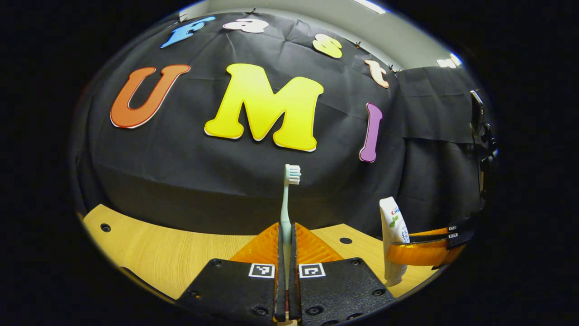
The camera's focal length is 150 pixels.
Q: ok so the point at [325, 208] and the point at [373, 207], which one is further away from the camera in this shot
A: the point at [373, 207]
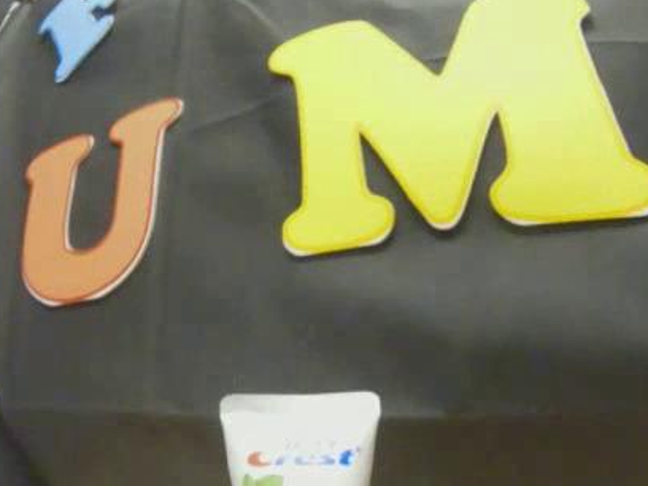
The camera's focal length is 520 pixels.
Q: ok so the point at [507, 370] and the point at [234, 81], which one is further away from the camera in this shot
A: the point at [234, 81]
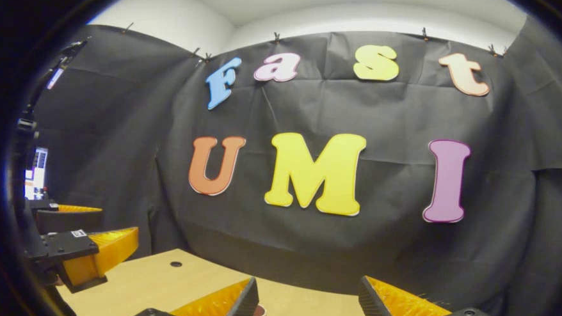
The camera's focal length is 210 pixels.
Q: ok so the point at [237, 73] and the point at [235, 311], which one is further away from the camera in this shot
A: the point at [237, 73]
